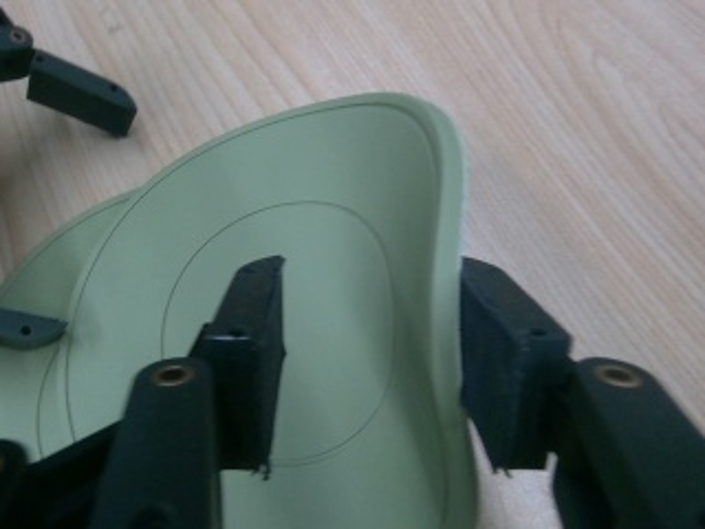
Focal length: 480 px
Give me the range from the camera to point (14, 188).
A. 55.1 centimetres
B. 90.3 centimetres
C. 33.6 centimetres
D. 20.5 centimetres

D. 20.5 centimetres

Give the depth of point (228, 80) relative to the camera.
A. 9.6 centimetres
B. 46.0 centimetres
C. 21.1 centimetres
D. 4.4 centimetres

C. 21.1 centimetres

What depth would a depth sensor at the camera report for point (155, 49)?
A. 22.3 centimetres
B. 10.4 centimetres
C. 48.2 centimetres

A. 22.3 centimetres

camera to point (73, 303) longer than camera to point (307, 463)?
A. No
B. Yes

B. Yes

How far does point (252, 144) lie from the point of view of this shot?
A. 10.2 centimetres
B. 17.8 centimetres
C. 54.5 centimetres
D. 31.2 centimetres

B. 17.8 centimetres

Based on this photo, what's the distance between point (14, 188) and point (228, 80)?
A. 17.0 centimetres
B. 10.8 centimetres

B. 10.8 centimetres

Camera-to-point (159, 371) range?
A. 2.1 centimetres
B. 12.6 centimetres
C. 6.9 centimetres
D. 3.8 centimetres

C. 6.9 centimetres

